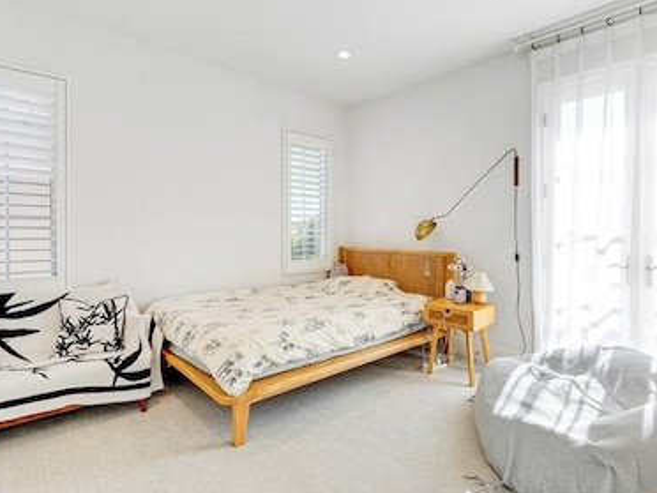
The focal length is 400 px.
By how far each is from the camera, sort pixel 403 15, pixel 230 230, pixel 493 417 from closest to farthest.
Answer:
pixel 493 417, pixel 403 15, pixel 230 230

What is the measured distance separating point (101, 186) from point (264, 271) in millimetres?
1615

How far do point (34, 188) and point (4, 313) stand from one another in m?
0.88

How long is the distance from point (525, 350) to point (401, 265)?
1.42 metres

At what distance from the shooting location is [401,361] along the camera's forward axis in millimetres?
3782

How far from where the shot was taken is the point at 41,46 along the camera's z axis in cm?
314

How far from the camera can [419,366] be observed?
3570 mm

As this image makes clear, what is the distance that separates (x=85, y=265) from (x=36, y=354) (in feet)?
2.38

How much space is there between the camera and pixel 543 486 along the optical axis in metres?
1.66

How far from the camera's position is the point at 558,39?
9.31 ft

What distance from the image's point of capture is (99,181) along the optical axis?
11.1ft

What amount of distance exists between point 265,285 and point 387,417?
2.11 meters

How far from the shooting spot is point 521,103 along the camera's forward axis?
10.5 feet

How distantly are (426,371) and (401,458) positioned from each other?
1.34 metres

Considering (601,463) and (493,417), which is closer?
(601,463)

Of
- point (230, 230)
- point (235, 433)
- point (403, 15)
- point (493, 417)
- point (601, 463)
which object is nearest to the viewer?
point (601, 463)

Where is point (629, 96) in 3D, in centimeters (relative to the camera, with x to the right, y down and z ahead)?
(207, -102, 249)

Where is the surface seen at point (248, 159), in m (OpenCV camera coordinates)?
(-0.75, -0.87, 4.16)

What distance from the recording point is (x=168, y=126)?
12.1ft

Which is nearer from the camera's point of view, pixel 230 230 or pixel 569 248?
pixel 569 248

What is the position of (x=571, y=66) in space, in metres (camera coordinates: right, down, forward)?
(1.86, -1.36, 2.81)

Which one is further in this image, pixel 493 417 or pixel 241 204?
pixel 241 204

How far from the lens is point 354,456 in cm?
220
